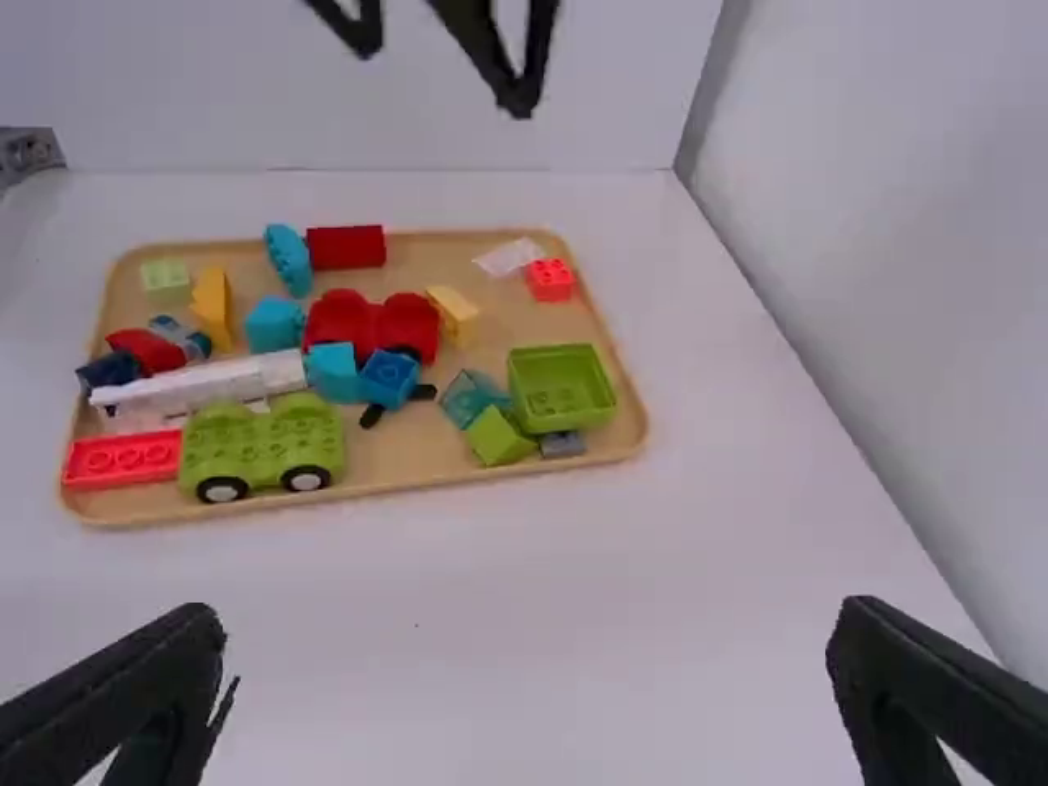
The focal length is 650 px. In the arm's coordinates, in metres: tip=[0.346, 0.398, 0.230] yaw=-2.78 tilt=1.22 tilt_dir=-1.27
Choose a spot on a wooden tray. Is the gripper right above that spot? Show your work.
Wooden tray: pixel (480, 480)
Spot straight below the gripper: below the image
Error right in the image ≈ 0.003 m
Error up in the image ≈ 0.218 m
Image right, in the arm's axes = (cos(yaw), sin(yaw)) = (cos(-2.78), sin(-2.78)) = (-0.935, -0.354)
Image up, in the arm's axes = (-sin(yaw), cos(yaw)) = (0.354, -0.935)
Move = error right · image right + error up · image up = 0.003 · (-0.935, -0.354) + 0.218 · (0.354, -0.935) = (0.074, -0.205) m
Goal = tip + move = (0.346, 0.398) + (0.074, -0.205) = (0.420, 0.193) m
Length of the move = √(0.074² + (-0.205)²) = 0.218 m
Lined up (within 0.02 m)? 0.218 ≥ 0.02, so no
